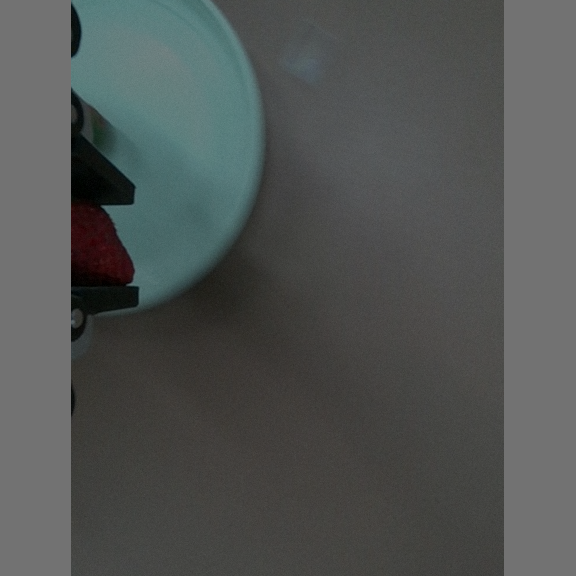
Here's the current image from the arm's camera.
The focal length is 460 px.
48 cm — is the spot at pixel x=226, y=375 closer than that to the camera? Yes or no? yes
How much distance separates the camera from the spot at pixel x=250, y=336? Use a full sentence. From the viewpoint of this photo, the spot at pixel x=250, y=336 is 27.8 cm away.
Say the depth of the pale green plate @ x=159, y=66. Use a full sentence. From where the picture was taken, the pale green plate @ x=159, y=66 is about 25.1 cm away.
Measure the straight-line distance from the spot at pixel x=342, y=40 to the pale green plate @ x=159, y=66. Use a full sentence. The real-world distance between the spot at pixel x=342, y=40 and the pale green plate @ x=159, y=66 is approximately 10.4 cm.
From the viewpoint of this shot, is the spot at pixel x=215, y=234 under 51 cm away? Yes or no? yes
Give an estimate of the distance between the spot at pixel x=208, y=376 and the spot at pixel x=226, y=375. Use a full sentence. Measured in 3D, the distance from the spot at pixel x=208, y=376 to the spot at pixel x=226, y=375 is 1.1 cm.
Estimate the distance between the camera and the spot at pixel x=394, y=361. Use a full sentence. The spot at pixel x=394, y=361 has a depth from the camera of 27.3 cm.
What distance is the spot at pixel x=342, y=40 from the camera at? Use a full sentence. The spot at pixel x=342, y=40 is at a depth of 24.6 cm.
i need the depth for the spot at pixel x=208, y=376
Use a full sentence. In camera coordinates, the spot at pixel x=208, y=376 has a depth of 28.4 cm.
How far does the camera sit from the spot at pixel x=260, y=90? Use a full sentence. The z-distance from the camera to the spot at pixel x=260, y=90 is 25.4 cm.
